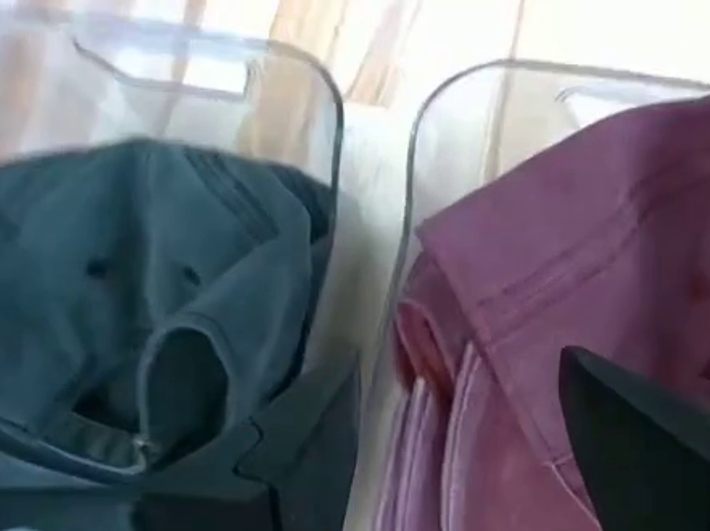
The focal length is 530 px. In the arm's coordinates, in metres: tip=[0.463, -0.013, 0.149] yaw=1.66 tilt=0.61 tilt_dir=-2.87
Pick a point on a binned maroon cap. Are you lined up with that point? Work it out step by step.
Binned maroon cap: at (681, 226)
Where the gripper would land if it went straight down: (477, 389)
Offset right in the picture ≈ 0.061 m
Offset up in the picture ≈ 0.047 m
Picture right, in the arm's axes = (cos(yaw), sin(yaw)) = (cos(1.66), sin(1.66)) = (-0.089, 0.996)
Picture up, in the arm's axes = (-sin(yaw), cos(yaw)) = (-0.996, -0.089)
Move = offset right · picture right + offset up · picture up = 0.061 · (-0.089, 0.996) + 0.047 · (-0.996, -0.089) = (-0.052, 0.057) m
Target = tip + move = (0.463, -0.013) + (-0.052, 0.057) = (0.411, 0.044) m
Distance to move = √((-0.052)² + 0.057²) = 0.077 m
Lined up (within 0.02 m)? 0.077 ≥ 0.02, so no
